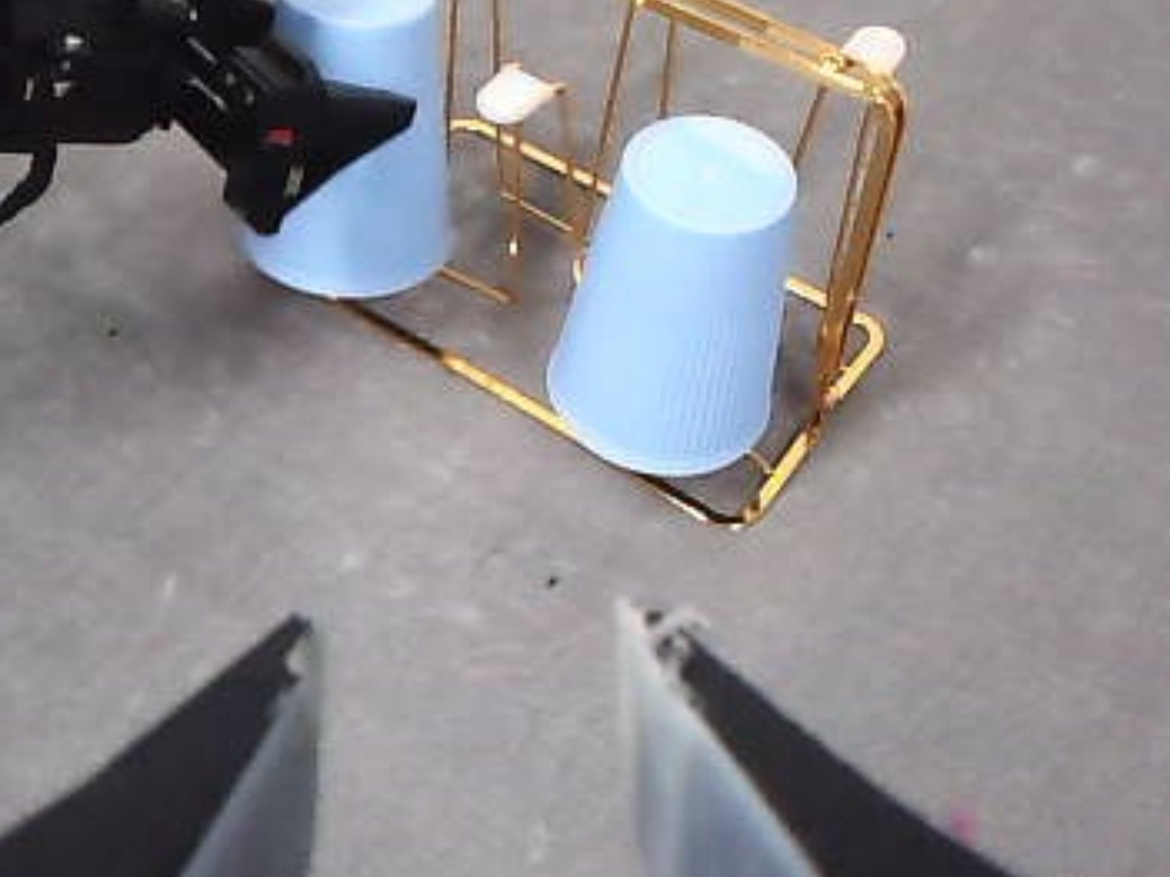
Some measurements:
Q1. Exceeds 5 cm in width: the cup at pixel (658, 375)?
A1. yes

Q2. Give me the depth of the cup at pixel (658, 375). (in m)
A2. roughly 0.490 m

